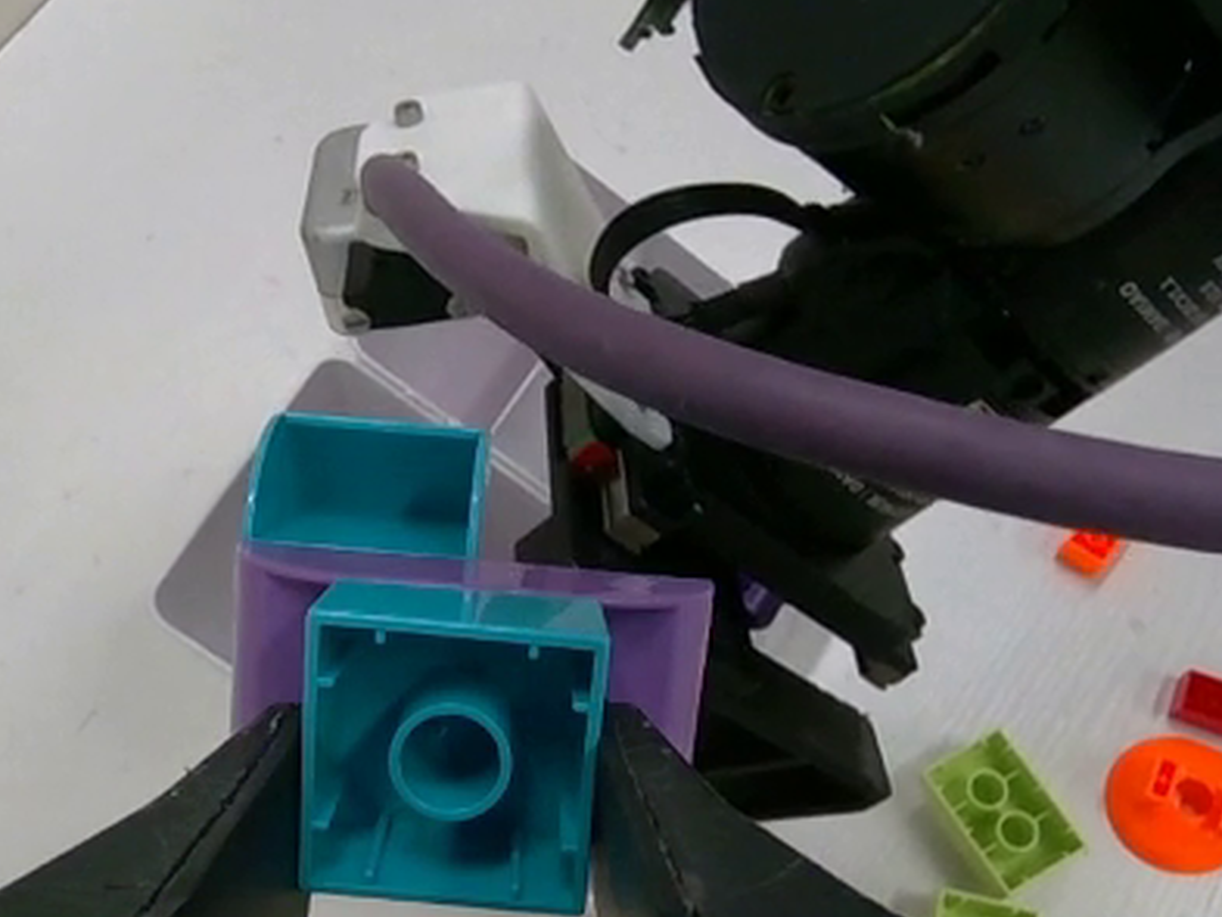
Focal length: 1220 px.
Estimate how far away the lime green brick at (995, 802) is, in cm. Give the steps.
Physical size ≈ 4.5 cm
Endpoints: (963, 751), (1039, 872)
Size in the image = √((1039 − 963)² + (872 − 751)²) = 143 px
Distance = focal length × physical size ÷ size in the image = 1220 × 4.5 ÷ 143 = 38.4 cm
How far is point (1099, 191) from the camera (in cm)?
17.4
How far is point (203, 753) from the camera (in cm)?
46.1
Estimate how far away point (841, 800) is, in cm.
26.9
